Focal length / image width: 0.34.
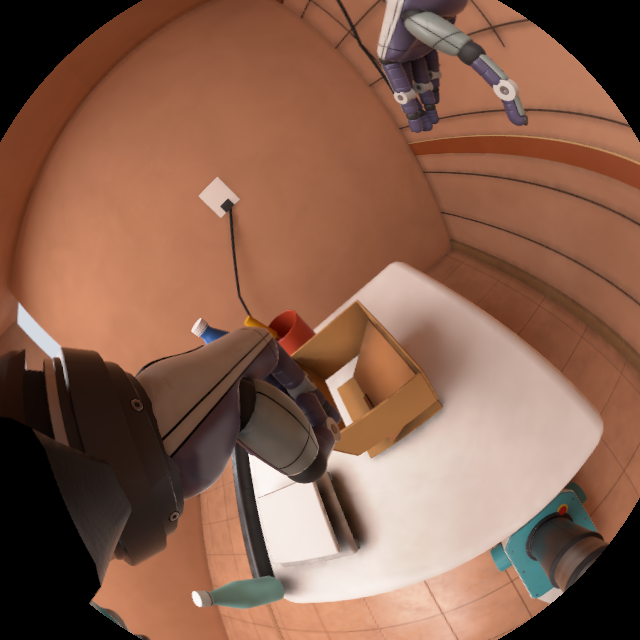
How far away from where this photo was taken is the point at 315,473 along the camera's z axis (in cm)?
8.4

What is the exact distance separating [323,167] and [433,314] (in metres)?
1.05

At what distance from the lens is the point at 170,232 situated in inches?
36.49

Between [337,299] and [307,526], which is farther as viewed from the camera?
[337,299]

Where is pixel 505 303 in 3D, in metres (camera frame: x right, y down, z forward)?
(1.121, -0.100, 1.000)

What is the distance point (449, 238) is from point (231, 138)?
165.5 centimetres

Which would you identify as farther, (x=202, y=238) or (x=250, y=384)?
(x=202, y=238)

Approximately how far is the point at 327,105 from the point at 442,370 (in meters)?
1.34

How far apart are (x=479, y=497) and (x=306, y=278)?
1287 mm

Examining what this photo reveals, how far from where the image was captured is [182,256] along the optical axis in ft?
3.34

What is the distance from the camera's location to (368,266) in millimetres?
1402

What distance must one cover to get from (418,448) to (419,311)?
0.808 feet

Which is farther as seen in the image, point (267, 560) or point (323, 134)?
point (323, 134)

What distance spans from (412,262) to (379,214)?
1.529 ft

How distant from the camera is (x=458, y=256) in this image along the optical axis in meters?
1.44

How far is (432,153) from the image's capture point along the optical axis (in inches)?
36.14

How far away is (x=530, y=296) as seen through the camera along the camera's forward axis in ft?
2.92

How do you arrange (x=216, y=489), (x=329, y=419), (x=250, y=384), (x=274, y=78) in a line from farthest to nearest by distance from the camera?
(x=216, y=489)
(x=274, y=78)
(x=329, y=419)
(x=250, y=384)

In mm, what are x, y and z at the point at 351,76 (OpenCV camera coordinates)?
(181, -1400, 695)

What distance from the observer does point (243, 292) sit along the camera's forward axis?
1244 mm

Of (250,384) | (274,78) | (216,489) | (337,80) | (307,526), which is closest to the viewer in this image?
(250,384)

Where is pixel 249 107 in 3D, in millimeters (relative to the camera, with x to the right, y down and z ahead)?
(-357, -1076, 704)

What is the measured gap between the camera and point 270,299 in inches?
52.01
